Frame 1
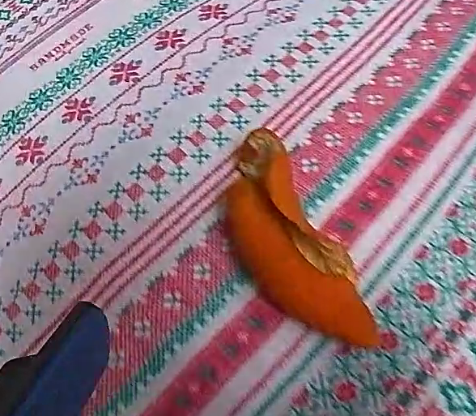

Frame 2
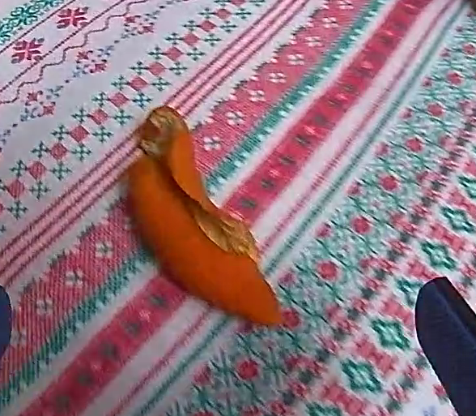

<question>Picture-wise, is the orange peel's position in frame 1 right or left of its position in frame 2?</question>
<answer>right</answer>
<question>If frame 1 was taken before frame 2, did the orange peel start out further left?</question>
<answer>no</answer>
